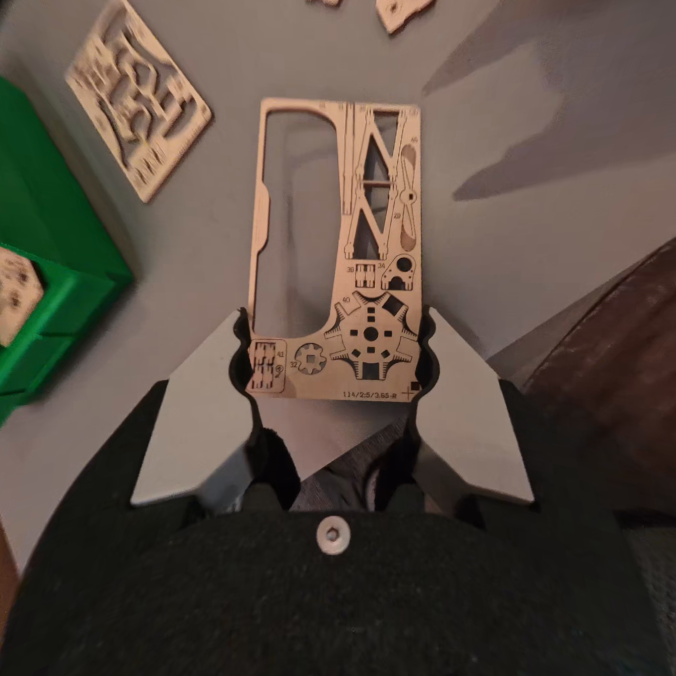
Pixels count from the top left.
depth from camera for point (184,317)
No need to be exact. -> 22 centimeters
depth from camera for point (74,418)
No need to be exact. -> 26 centimeters
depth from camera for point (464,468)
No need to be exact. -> 6 centimeters
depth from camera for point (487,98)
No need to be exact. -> 15 centimeters
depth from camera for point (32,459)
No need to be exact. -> 28 centimeters
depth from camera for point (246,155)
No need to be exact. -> 20 centimeters
